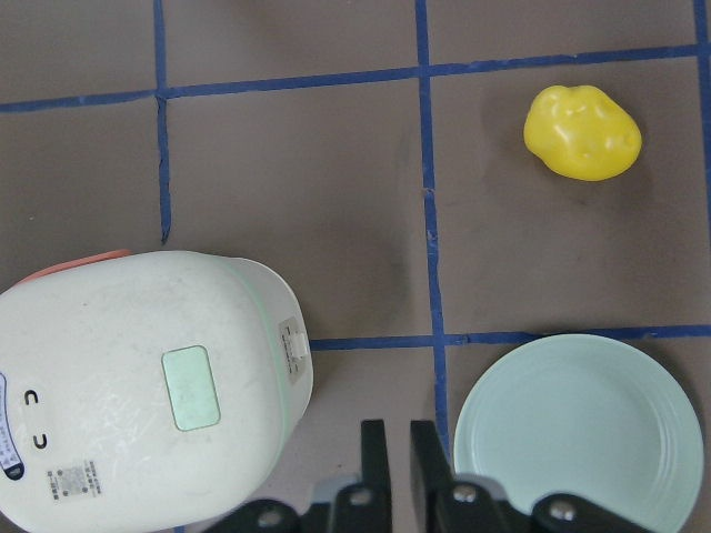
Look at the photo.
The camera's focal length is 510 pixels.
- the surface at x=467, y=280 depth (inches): 17.9
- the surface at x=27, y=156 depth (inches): 19.4
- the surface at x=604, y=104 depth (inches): 15.8
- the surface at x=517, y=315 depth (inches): 17.8
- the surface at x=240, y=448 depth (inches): 11.3
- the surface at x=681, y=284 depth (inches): 17.3
